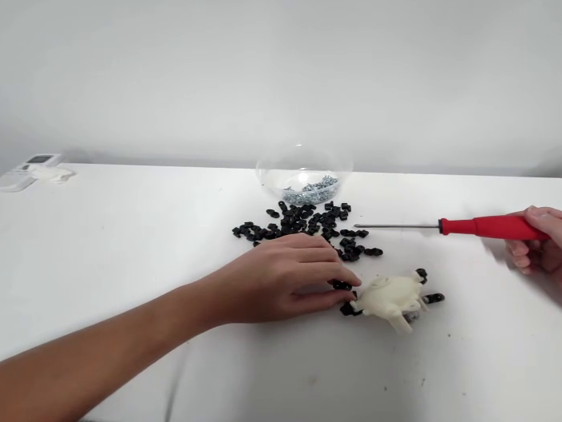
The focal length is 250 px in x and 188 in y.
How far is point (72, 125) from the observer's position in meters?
0.601

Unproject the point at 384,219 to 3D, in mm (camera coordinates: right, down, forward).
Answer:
(143, 15, 330)

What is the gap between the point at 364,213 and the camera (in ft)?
1.126

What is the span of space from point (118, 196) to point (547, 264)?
1.985ft

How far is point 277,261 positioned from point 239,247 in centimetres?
12.5

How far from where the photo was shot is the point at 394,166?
401mm

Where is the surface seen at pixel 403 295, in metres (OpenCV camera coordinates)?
(0.112, 0.101, 0.224)

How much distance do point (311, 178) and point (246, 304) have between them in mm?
257

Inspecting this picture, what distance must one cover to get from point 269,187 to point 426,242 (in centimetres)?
24.7

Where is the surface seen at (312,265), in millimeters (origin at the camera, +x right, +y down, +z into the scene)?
(30, 63, 229)

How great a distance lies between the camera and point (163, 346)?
0.246 metres

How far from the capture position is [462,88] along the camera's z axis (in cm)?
31.2

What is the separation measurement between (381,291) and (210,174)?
1.165 ft

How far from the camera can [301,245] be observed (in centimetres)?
25.4

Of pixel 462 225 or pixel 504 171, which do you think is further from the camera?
pixel 504 171

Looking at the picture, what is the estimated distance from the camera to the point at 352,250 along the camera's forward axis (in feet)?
1.010

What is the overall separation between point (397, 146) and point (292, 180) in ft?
0.624

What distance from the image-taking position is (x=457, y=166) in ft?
1.261

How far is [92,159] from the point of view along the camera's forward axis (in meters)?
0.622
